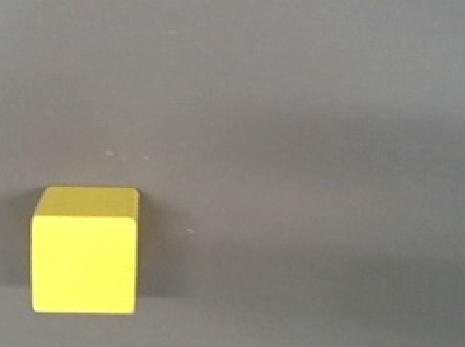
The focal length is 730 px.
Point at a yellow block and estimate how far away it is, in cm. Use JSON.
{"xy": [83, 224], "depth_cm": 33.7}
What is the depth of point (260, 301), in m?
0.398
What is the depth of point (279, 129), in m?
0.376
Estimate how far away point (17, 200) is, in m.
0.387
